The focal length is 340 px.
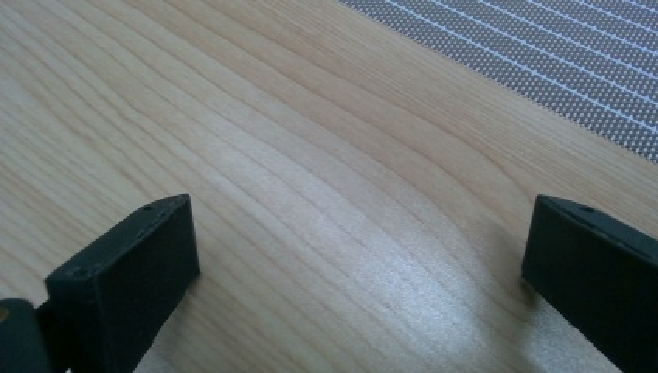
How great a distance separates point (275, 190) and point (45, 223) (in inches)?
2.78

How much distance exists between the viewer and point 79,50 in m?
0.135

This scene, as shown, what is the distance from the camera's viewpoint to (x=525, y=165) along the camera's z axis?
112 mm

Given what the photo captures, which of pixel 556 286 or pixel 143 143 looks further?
pixel 143 143

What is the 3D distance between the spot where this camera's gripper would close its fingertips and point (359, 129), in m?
0.027

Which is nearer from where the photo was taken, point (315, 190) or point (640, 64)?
point (315, 190)

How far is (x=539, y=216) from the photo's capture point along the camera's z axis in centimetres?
7.9

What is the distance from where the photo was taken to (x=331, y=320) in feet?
0.298

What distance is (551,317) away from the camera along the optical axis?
3.60 inches

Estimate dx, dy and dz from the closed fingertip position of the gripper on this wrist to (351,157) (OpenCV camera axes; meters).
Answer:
(-0.001, -0.016, 0.001)

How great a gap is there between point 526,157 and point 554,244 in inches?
1.87

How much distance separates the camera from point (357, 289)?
95 millimetres

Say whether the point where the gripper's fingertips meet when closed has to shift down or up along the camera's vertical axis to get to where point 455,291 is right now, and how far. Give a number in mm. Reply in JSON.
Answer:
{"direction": "down", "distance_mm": 23}

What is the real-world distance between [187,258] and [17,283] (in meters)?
0.058

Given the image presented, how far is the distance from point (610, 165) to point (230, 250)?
12.6 cm

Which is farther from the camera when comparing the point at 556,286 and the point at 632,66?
the point at 632,66

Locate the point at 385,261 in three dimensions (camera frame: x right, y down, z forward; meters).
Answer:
(0.017, 0.022, 0.098)

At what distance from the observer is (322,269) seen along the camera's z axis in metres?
0.097

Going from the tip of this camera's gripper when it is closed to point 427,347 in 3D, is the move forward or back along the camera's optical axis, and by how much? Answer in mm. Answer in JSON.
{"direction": "back", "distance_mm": 24}

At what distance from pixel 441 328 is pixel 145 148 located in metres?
0.109

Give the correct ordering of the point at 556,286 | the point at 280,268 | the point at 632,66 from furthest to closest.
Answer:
the point at 632,66
the point at 280,268
the point at 556,286

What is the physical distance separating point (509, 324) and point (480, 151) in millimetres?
54

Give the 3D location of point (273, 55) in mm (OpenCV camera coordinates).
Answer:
(-22, -52, 133)

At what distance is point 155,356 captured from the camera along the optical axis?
8.7cm

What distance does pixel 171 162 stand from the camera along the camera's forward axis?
4.41 inches

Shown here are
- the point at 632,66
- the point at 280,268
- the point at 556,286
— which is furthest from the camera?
the point at 632,66

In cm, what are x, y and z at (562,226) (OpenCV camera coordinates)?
(5.1, 0.9, 7.2)
